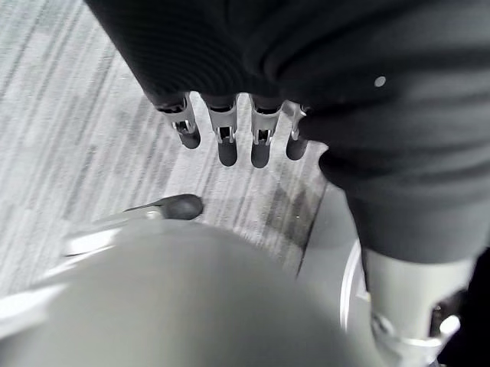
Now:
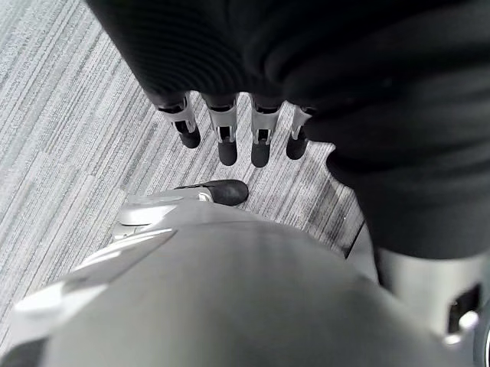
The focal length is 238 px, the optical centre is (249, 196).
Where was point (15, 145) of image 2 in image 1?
out of view
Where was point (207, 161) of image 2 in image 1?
[156, 179]
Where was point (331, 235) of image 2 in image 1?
[288, 234]
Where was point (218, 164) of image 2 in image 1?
[168, 180]
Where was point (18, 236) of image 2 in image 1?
out of view
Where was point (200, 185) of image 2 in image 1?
[151, 204]
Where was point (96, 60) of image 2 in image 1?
[17, 86]
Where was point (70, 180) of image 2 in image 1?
[5, 217]
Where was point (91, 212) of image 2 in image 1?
[33, 248]
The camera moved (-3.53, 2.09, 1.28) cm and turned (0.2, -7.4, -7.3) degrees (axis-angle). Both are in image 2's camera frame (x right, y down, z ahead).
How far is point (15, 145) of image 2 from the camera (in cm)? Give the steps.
Same point in image 1: out of view, so can't triangulate
Depth ≈ 49.5 cm
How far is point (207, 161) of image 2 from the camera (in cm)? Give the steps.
Same point in image 1: (156, 179)
Lens distortion: small
With the camera's turn undone = (156, 179) rotated by (-0.2, 7.4, 7.3) degrees = (193, 171)
Shift in x = 193 − 207 = -14 px
Pixels from centre = 193 − 249 = -56 px
Depth = (focal length × move right − pixels from centre × move ahead) ÷ shift = (238 × (-3.53) − (-56) × 1.28) ÷ (-14) = (-840.14 − (-71.68)) ÷ (-14) = -768.46 ÷ (-14) = 54.9 cm
